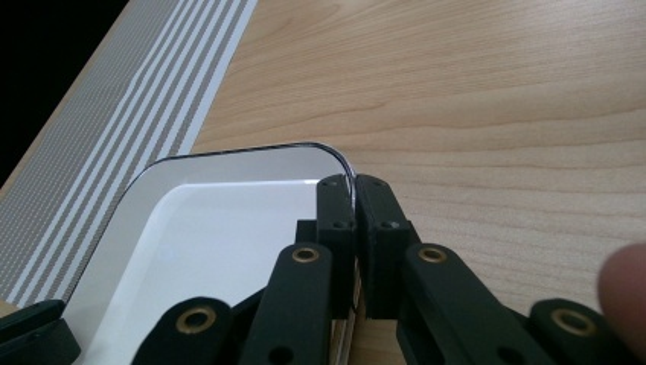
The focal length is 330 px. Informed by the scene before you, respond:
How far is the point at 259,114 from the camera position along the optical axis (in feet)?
0.704

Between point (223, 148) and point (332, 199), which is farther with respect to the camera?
point (223, 148)

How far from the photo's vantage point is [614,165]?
0.109 m

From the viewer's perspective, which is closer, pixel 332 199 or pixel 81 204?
pixel 332 199

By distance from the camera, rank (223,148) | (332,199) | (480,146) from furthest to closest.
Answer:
(223,148)
(480,146)
(332,199)

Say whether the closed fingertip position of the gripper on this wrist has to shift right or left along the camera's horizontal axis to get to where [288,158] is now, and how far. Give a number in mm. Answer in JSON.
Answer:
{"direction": "left", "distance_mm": 24}

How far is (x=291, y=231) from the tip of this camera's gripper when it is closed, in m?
0.044

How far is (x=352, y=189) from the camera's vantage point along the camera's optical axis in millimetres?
101

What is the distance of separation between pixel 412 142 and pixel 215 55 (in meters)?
0.209

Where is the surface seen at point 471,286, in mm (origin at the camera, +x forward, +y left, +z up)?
(60, -27, -19)

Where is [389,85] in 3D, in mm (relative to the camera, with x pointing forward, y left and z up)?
(173, -35, 50)

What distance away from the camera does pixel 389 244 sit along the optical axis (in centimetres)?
7.4

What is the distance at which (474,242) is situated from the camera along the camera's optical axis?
0.119m

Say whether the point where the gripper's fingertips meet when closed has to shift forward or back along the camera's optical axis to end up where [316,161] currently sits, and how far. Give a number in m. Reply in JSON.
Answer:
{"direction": "forward", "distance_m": 0.030}

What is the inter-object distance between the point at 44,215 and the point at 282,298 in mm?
345

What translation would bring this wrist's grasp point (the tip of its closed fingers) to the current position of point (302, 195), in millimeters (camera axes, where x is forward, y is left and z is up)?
(43, 18, 0)

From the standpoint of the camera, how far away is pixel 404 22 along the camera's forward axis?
191 millimetres

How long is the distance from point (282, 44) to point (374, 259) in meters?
0.208

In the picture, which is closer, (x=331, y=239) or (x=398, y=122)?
(x=331, y=239)

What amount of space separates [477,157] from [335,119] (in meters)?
0.077

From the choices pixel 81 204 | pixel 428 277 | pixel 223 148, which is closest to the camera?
pixel 428 277

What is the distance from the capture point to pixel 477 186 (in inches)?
5.01

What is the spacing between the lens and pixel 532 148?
0.407ft

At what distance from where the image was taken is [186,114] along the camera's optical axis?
260 mm

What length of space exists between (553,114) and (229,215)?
5.94 inches

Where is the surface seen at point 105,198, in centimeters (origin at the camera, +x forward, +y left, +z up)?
(25.9, 17.0, -1.3)

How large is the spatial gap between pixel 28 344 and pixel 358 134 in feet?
0.579
